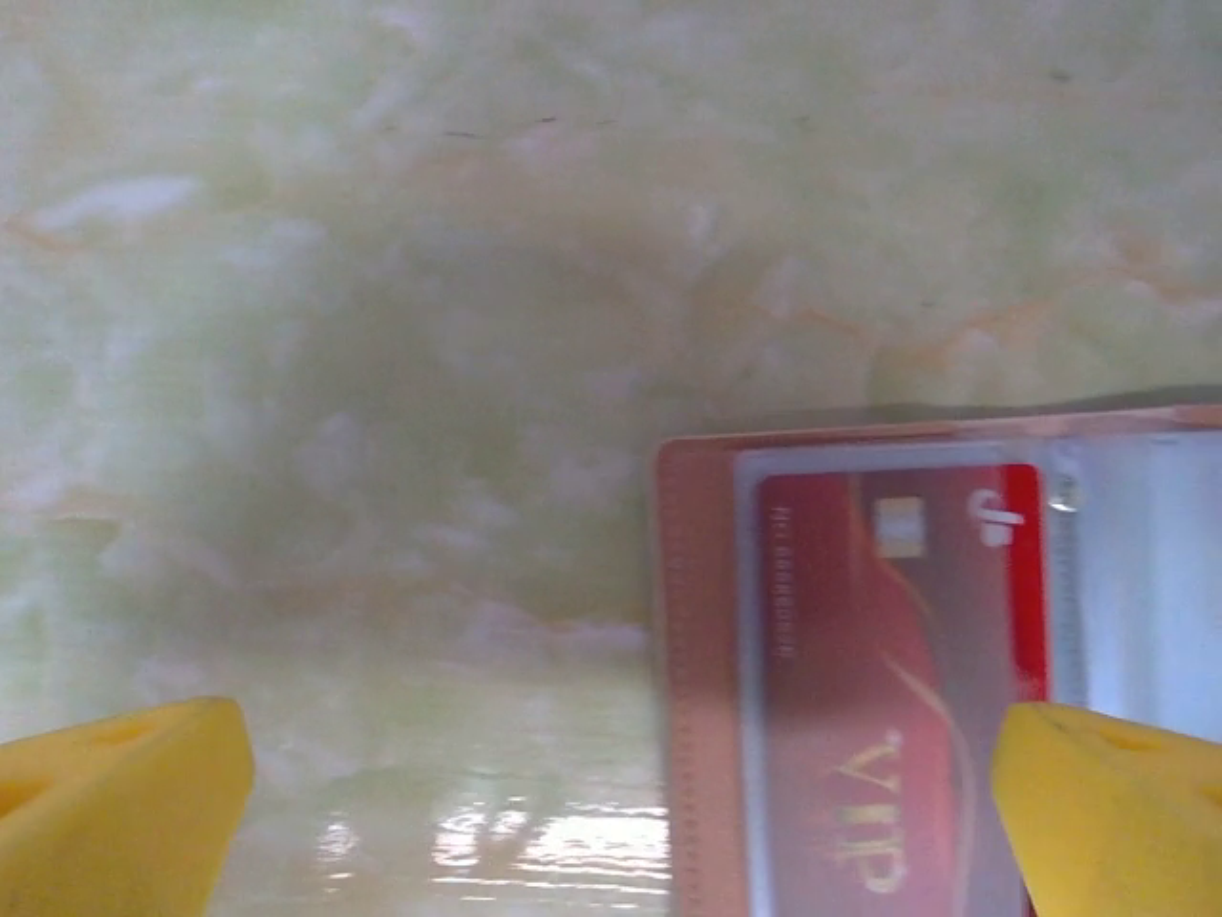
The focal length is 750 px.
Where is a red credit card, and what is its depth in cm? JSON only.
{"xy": [898, 606], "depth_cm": 13.6}
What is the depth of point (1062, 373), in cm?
14.9
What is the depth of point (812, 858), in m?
0.137
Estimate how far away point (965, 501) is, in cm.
13.7
